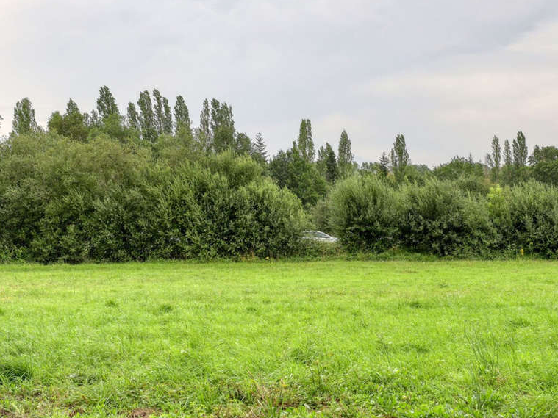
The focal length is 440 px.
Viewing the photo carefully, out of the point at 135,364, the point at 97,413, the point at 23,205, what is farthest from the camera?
the point at 23,205

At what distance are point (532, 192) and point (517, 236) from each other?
2.42 metres

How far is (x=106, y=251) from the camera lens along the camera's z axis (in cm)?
2225

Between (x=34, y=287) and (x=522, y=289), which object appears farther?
(x=34, y=287)

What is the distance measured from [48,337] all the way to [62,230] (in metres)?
17.9

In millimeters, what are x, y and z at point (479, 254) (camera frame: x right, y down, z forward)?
(9745, 2223, 20948)

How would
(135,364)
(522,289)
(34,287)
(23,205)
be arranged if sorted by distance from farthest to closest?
(23,205) → (34,287) → (522,289) → (135,364)

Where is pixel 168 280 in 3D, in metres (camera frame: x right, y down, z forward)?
(-3.45, 2.26, 14.04)

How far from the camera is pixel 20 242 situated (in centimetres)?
2258

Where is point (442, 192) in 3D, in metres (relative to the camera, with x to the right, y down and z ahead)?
(8.19, -0.79, 21.73)

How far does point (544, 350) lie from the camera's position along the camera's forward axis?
4757mm

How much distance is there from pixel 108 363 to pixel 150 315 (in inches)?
97.4

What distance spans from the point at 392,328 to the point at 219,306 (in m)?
3.52

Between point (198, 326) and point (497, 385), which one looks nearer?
point (497, 385)

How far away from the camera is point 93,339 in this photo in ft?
19.3

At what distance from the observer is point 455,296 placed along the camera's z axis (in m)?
9.00

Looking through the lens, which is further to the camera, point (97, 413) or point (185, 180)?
point (185, 180)

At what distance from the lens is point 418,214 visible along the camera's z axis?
22012 mm

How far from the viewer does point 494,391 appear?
12.2ft

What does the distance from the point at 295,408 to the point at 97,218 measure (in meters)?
20.5

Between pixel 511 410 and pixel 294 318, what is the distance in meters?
4.06

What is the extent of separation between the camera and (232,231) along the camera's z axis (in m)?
22.2

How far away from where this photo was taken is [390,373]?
4241mm
